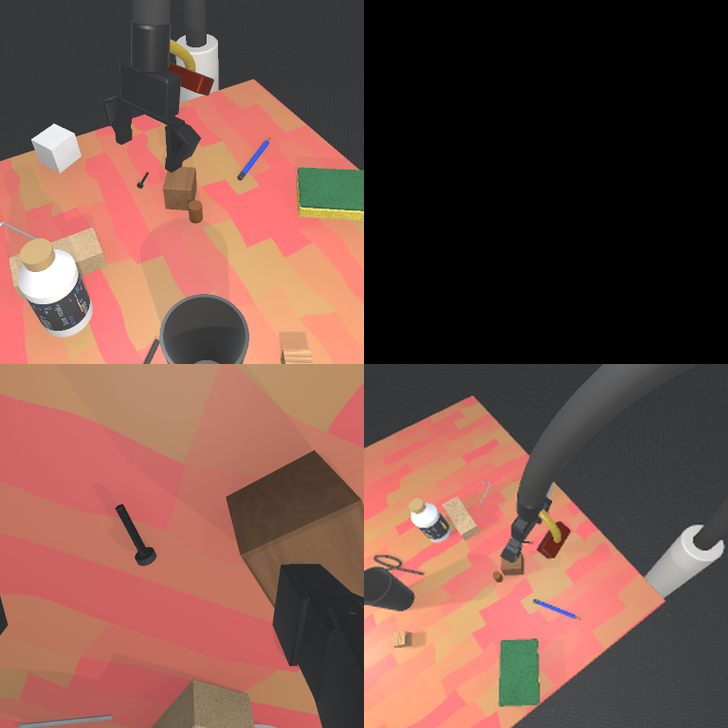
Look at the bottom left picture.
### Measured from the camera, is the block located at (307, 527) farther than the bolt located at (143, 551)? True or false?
false

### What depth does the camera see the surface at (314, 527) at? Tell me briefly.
Maybe 10 centimetres.

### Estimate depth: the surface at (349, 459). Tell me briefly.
I'd estimate 13 centimetres.

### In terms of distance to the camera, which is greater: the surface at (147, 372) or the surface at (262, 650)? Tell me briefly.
My answer is the surface at (262, 650).

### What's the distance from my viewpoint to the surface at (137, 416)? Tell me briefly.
Estimated at 12 centimetres.

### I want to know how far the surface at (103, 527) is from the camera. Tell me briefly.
The camera is 15 centimetres from the surface at (103, 527).

